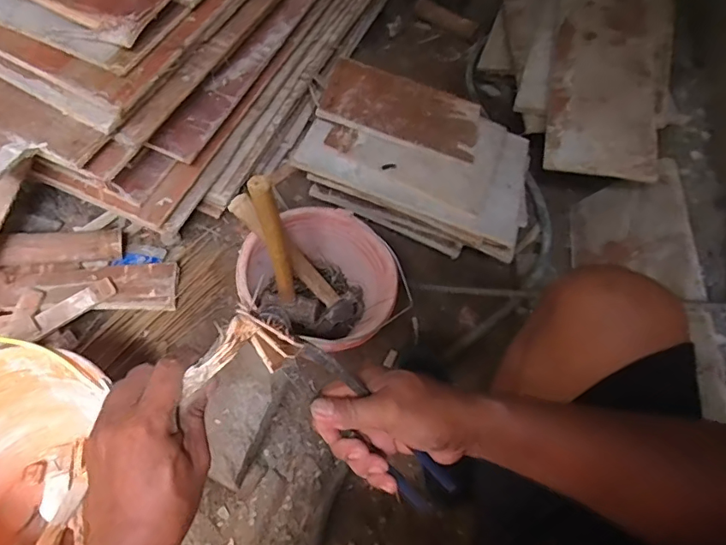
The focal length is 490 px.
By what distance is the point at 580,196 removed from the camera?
3.763ft

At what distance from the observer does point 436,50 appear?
151.8 cm

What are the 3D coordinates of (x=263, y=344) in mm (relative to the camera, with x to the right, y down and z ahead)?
(-66, 47, 317)

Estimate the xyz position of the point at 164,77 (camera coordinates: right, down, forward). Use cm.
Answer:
(-31.2, -30.5, 74.7)

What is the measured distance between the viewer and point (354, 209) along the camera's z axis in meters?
0.95

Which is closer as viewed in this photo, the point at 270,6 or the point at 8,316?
the point at 8,316

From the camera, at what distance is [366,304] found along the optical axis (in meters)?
0.86

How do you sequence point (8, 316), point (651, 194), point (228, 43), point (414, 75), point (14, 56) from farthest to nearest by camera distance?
1. point (414, 75)
2. point (651, 194)
3. point (228, 43)
4. point (8, 316)
5. point (14, 56)

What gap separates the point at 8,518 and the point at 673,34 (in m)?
1.54

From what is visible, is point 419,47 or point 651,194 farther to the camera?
point 419,47

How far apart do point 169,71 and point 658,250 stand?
88.3 cm

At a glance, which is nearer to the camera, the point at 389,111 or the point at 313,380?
the point at 313,380

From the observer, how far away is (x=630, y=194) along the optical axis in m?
1.05

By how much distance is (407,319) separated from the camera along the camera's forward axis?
0.92 m

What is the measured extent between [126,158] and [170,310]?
26.7 cm

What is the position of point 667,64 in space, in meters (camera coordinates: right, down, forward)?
(0.645, -0.444, 1.126)

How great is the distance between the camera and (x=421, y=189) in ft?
2.94

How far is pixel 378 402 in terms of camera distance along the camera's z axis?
353mm

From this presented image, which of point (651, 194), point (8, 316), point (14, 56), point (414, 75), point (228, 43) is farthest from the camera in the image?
point (414, 75)

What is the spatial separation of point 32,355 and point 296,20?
2.693 feet

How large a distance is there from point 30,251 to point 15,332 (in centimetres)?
16.5

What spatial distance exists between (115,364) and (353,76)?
69.8 cm

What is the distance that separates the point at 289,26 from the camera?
101.5cm
